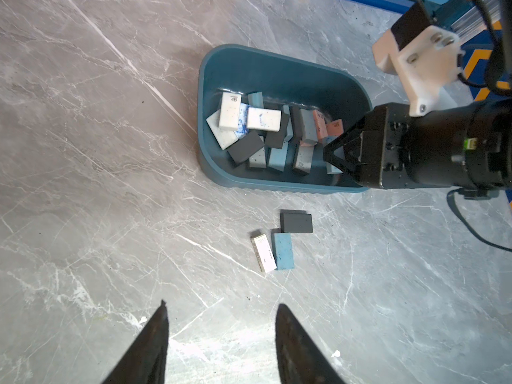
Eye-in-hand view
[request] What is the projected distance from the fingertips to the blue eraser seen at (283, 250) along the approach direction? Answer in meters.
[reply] approx. 0.161 m
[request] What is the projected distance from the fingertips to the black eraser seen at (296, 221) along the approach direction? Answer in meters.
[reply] approx. 0.189 m
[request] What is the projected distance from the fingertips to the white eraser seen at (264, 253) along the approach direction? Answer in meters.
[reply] approx. 0.151 m
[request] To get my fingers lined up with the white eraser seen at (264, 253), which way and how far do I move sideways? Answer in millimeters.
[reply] 50 mm to the right
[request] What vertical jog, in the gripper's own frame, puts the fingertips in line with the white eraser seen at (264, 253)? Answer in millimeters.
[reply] 101 mm down
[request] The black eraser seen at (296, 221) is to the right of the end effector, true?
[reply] yes
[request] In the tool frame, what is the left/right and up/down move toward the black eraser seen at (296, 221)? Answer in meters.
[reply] 0.099 m to the right and 0.081 m down
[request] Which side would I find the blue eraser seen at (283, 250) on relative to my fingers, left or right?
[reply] right
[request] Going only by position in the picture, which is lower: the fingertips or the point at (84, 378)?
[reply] the point at (84, 378)
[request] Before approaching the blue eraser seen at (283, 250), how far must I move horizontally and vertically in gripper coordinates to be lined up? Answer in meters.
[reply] 0.077 m to the right and 0.104 m down
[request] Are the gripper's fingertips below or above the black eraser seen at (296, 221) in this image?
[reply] below
